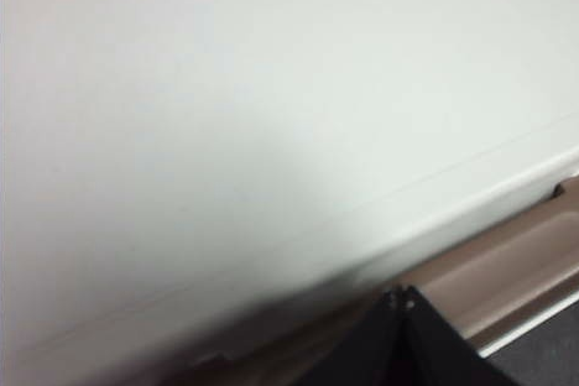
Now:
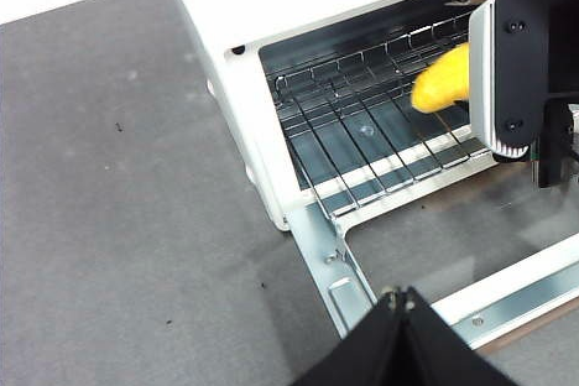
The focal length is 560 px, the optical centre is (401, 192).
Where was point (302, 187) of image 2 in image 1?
out of view
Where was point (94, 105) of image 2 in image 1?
out of view
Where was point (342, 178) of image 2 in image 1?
out of view
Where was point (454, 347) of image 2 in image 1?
on the gripper
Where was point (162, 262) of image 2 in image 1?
out of view
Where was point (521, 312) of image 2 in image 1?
out of view
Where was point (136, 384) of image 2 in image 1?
out of view
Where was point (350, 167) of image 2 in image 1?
out of view
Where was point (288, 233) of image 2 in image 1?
out of view
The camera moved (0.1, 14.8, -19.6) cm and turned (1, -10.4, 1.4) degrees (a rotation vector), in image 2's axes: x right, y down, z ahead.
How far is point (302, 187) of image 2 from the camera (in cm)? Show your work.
In image 1: out of view, so can't triangulate
Depth by eye ~ 41.9 cm
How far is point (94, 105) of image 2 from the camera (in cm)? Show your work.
In image 1: out of view, so can't triangulate
Depth by eye ~ 58.9 cm
